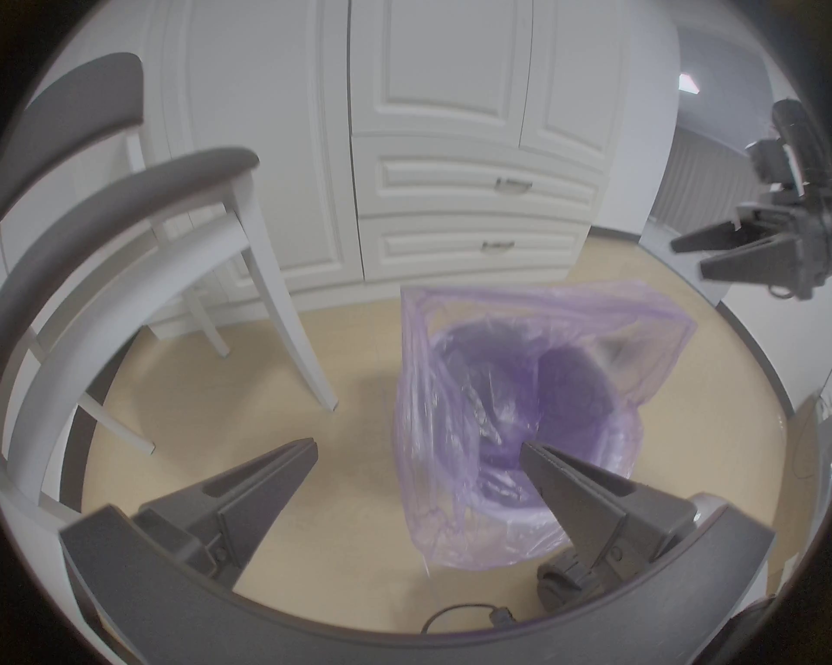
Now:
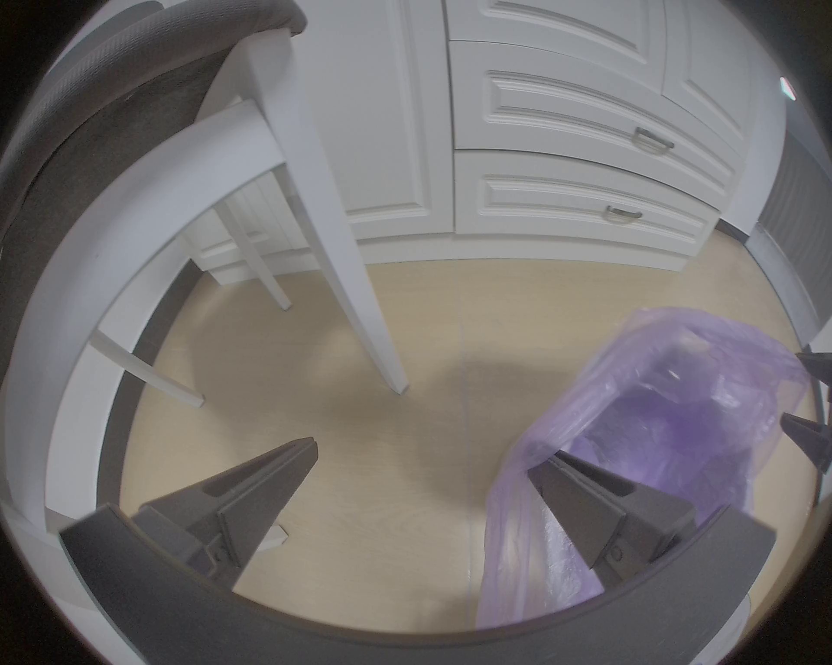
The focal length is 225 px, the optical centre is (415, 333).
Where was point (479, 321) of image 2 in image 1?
[390, 347]
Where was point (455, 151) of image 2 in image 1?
[358, 218]
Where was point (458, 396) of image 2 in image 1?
[379, 404]
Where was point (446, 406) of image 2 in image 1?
[371, 414]
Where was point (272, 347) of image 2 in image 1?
[216, 390]
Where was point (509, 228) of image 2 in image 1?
[408, 272]
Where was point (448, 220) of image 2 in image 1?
[358, 270]
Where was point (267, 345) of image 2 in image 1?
[211, 389]
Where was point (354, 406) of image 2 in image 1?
[295, 427]
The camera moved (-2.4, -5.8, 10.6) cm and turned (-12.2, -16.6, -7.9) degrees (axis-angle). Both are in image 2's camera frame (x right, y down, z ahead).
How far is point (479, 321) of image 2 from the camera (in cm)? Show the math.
Same point in image 1: (390, 347)
Lens distortion: small
Without the rotation = (390, 347) rotated by (12.2, 16.6, 7.9) degrees = (458, 299)
Shift in y = 299 - 321 = -22 px
Pixels from centre = 299 - 333 = -34 px
Depth = (focal length * move down - pixels from centre * move ahead) / shift = (225 * (-5.8) - (-34) * 10.6) / (-22) = (-1305 - (-360.4)) / (-22) = -944.6 / (-22) = 42.9 cm
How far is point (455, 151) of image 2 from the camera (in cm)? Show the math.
Same point in image 1: (358, 218)
Lens distortion: too large to triangulate
Depth: about 32.2 cm
